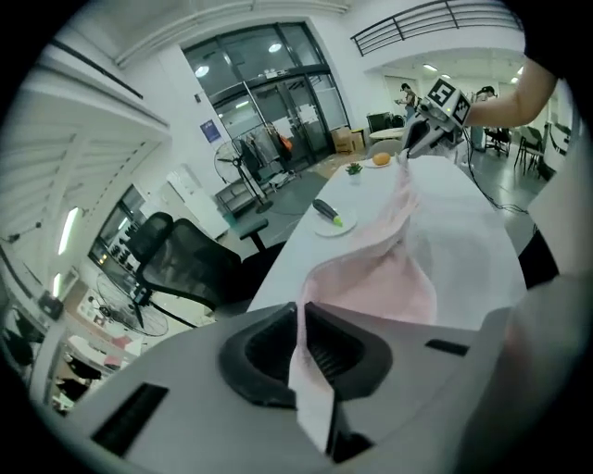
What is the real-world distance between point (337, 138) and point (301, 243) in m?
4.008

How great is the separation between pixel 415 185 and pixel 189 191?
3.210m

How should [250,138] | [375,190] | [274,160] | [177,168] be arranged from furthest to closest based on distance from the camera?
1. [274,160]
2. [250,138]
3. [177,168]
4. [375,190]

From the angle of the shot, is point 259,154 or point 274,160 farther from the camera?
point 274,160

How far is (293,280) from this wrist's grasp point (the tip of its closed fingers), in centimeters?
26.2

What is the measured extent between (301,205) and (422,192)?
1.949 metres

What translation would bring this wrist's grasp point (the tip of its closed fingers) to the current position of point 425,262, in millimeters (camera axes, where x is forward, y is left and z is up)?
(129, -276, -5)

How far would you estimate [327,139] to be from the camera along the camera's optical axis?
3481 millimetres

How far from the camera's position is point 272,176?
3.352 m

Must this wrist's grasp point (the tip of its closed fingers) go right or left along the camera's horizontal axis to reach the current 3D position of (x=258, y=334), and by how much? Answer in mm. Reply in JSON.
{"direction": "left", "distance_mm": 29}

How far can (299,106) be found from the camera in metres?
2.800

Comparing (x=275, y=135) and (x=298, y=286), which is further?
(x=275, y=135)

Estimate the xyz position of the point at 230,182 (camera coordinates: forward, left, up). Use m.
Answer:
(2.732, 1.409, 1.145)

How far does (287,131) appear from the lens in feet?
9.874

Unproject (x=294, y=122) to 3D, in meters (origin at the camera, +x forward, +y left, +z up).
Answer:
(2.963, 0.047, 2.874)

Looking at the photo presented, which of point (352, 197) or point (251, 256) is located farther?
point (251, 256)

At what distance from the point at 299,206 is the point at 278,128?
90.28 inches

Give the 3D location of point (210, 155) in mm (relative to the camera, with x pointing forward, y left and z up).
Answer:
(2402, 1769, 1688)

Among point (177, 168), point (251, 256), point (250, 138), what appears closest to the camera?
point (251, 256)

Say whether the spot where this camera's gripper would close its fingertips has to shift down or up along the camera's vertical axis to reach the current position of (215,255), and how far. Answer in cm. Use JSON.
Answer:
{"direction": "down", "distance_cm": 7.5}

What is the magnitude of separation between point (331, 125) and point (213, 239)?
14.274 feet

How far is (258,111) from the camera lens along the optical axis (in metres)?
2.523

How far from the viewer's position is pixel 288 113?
2804 mm

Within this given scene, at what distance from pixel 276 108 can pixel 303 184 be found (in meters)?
2.087

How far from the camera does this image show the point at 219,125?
222.4 centimetres

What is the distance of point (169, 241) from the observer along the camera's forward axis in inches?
25.80

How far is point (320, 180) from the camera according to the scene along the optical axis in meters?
2.673
